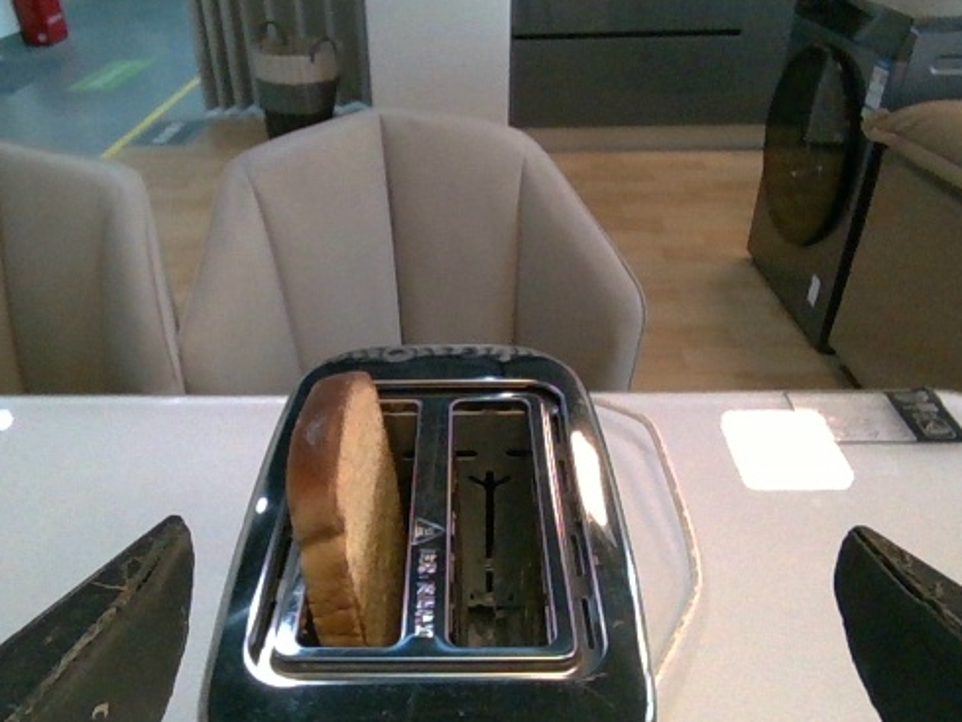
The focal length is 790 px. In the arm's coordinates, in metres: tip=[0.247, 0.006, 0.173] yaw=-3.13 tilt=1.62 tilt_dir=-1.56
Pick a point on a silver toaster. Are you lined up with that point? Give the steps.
Silver toaster: pixel (502, 721)
Going straight down, the gripper lands: below the picture
Gap right in the picture ≈ 0.004 m
Gap up in the picture ≈ 0.085 m
Picture right, in the arm's axes = (cos(yaw), sin(yaw)) = (cos(-3.13), sin(-3.13)) = (-1.000, -0.012)
Picture up, in the arm's axes = (-sin(yaw), cos(yaw)) = (0.012, -1.000)
Move = gap right * picture right + gap up * picture up = 0.004 * (-1.000, -0.012) + 0.085 * (0.012, -1.000) = (-0.003, -0.085) m
Target = tip + move = (0.247, 0.006) + (-0.003, -0.085) = (0.244, -0.079) m
Length of the move = sqrt((-0.003)^2 + (-0.085)^2) = 0.085 m
Lined up (within 0.02 m)? 0.085 >= 0.02, so no
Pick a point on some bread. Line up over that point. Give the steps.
Bread: pixel (341, 473)
Going straight down, the gripper lands: below the picture
Gap right in the picture ≈ -0.051 m
Gap up in the picture ≈ 0.162 m
Picture right, in the arm's axes = (cos(yaw), sin(yaw)) = (cos(-3.13), sin(-3.13)) = (-1.000, -0.012)
Picture up, in the arm's axes = (-sin(yaw), cos(yaw)) = (0.012, -1.000)
Move = gap right * picture right + gap up * picture up = -0.051 * (-1.000, -0.012) + 0.162 * (0.012, -1.000) = (0.053, -0.161) m
Target = tip + move = (0.247, 0.006) + (0.053, -0.161) = (0.300, -0.155) m
Length of the move = sqrt(0.053^2 + (-0.161)^2) = 0.169 m
Already lined up (within 0.02 m)? 0.169 >= 0.02, so no
